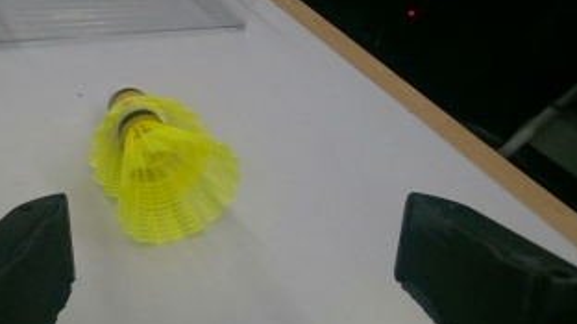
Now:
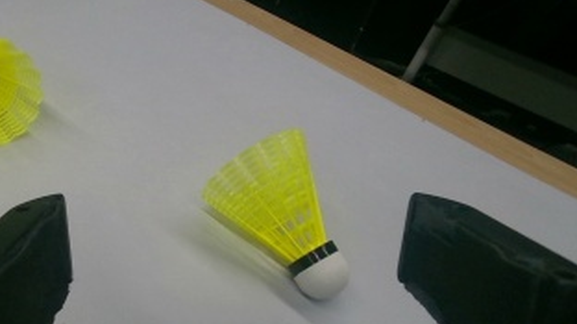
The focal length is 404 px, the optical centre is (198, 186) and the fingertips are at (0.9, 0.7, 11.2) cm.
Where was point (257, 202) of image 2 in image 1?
out of view
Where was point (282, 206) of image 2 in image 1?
out of view
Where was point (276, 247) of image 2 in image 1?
out of view
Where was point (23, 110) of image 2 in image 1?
[203, 204]
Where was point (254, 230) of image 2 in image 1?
out of view
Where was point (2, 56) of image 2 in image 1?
[200, 148]
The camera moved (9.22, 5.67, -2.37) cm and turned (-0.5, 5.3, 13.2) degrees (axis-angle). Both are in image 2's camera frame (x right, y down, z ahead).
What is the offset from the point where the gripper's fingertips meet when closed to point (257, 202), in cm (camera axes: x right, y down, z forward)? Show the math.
Same point in image 1: out of view, so can't triangulate
Depth by eye ≈ 19.6 cm
Right of the camera = (x − centre x) × depth / focal length = (257 − 198) × 19.6 / 404 = 2.9 cm
Down from the camera = (y − centre y) × depth / focal length = (202 − 186) × 19.6 / 404 = 0.8 cm
From the fingertips = (right, down, depth) − fingertips = (2.9, 0.8, 19.6) − (0.9, 0.7, 11.2) = (2.0, 0.1, 8.4) cm
Would closing now pinch that exact spot? no
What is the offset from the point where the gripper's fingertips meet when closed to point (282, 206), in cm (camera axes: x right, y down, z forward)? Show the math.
Same point in image 1: out of view, so can't triangulate
Depth by eye ≈ 19.5 cm
Right of the camera = (x − centre x) × depth / focal length = (282 − 198) × 19.5 / 404 = 4.1 cm
Down from the camera = (y − centre y) × depth / focal length = (206 − 186) × 19.5 / 404 = 1.0 cm
From the fingertips = (right, down, depth) − fingertips = (4.1, 1.0, 19.5) − (0.9, 0.7, 11.2) = (3.2, 0.3, 8.3) cm
Would closing now pinch that exact spot? no
